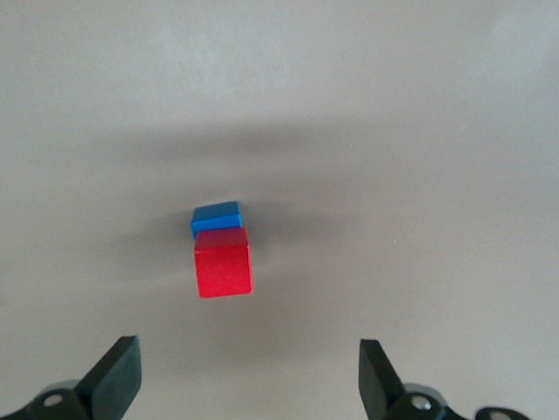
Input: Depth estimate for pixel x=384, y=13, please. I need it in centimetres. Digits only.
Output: 37.8
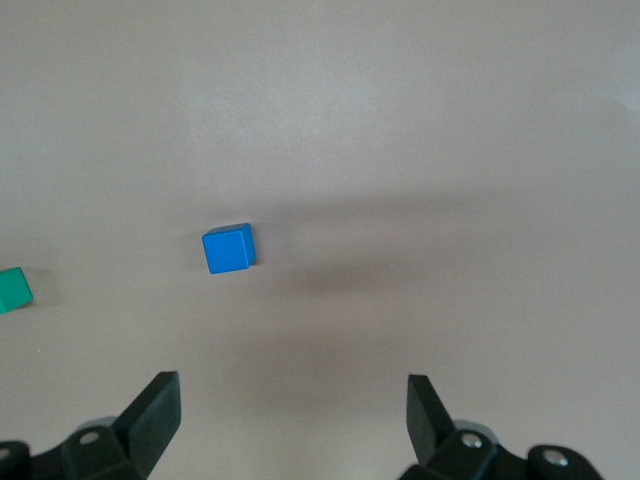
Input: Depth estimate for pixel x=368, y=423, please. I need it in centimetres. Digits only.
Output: 57.7
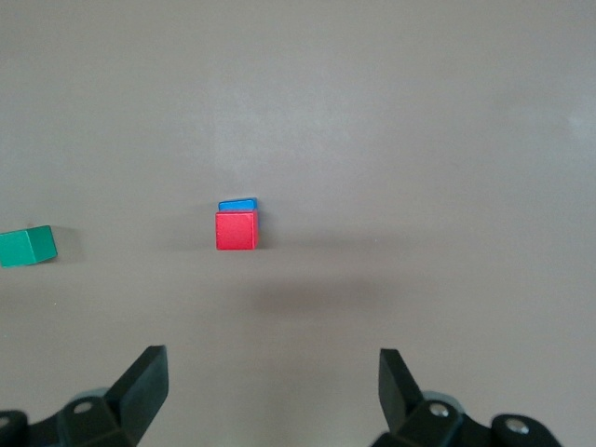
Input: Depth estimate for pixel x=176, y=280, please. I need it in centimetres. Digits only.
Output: 56.7
